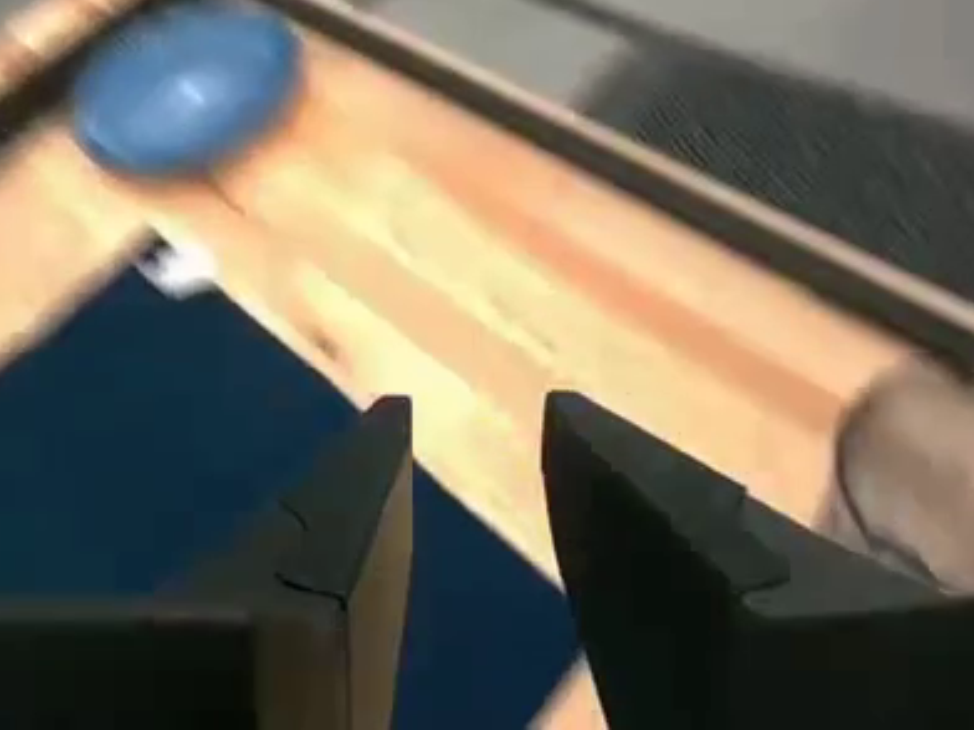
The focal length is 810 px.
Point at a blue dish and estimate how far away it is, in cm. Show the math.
Position in the image: (187, 85)
Edges: (86, 149), (288, 23)
Size in the image = √((288 - 86)² + (149 - 23)²) = 238 px
Real size ≈ 21.1 cm
Depth = focal length · real size / size in the image = 810 · 21.1 / 238 = 71.8 cm
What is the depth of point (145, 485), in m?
0.522
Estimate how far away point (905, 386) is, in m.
0.456
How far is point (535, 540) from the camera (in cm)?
45.3
